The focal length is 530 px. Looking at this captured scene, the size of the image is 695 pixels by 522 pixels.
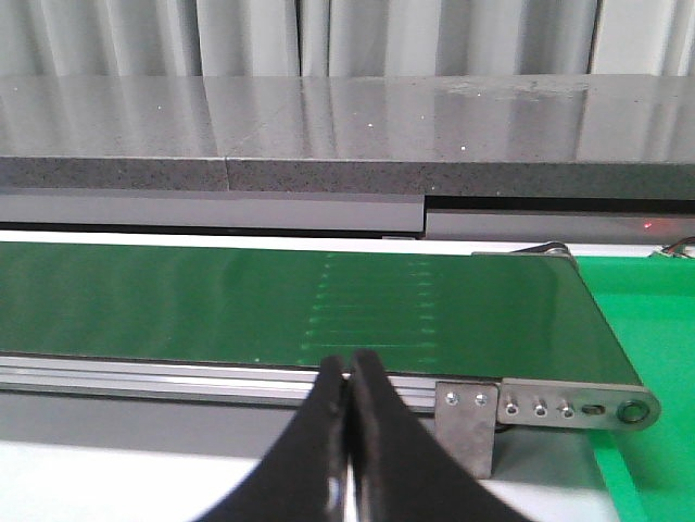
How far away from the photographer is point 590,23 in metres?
1.07

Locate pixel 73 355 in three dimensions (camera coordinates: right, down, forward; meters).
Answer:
(-0.159, 0.063, 0.317)

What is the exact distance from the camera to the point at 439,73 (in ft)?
3.73

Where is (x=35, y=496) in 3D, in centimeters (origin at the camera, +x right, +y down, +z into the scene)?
(-17.8, 14.3, 31.1)

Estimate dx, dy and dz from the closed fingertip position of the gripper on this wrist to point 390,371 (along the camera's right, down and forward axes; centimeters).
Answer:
(2.3, 3.6, 18.1)

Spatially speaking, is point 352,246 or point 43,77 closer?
point 352,246

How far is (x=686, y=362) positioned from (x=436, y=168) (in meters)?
0.28

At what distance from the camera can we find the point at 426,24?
1095 millimetres

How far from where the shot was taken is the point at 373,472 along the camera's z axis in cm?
7.2

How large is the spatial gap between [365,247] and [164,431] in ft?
1.00

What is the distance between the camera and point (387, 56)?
3.849 ft

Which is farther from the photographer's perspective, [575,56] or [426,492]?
[575,56]

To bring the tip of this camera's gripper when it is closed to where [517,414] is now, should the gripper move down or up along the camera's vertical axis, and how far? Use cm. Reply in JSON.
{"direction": "down", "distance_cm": 5.7}

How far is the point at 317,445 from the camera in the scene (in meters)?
0.08

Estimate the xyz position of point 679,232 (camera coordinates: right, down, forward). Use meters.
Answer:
(0.361, -0.017, 0.581)

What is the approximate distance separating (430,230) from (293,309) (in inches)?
11.73

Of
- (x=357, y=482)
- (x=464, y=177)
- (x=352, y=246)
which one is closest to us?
(x=357, y=482)

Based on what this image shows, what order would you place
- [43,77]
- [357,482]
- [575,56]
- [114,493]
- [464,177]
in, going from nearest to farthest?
[357,482]
[114,493]
[464,177]
[575,56]
[43,77]

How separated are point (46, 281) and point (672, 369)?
1.525ft

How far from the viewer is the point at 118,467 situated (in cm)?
32.9

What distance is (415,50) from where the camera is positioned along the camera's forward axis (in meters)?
1.13

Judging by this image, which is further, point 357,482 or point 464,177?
point 464,177

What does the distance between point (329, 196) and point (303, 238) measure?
2.38 inches

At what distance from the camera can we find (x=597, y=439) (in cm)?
30.6

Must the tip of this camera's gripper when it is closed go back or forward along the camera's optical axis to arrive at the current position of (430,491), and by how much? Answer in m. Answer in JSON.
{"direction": "back", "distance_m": 0.050}

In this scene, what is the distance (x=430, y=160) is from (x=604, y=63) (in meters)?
0.74

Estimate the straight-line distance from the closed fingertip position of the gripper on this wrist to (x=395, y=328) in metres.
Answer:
0.22
